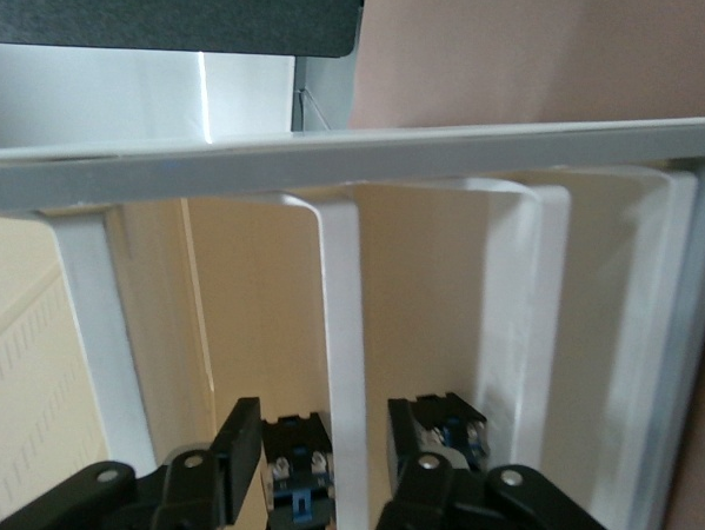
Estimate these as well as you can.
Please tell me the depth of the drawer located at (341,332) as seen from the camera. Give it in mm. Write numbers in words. One hundred thirty-one millimetres
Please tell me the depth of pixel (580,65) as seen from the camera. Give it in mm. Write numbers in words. Two hundred forty-two millimetres
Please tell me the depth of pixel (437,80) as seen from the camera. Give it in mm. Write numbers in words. Three hundred eighty-three millimetres
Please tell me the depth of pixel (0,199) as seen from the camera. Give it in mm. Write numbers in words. Ninety-eight millimetres
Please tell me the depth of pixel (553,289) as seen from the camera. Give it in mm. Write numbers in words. One hundred forty-eight millimetres
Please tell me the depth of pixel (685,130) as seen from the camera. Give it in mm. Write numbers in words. One hundred fifty-four millimetres
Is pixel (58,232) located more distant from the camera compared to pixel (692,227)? No
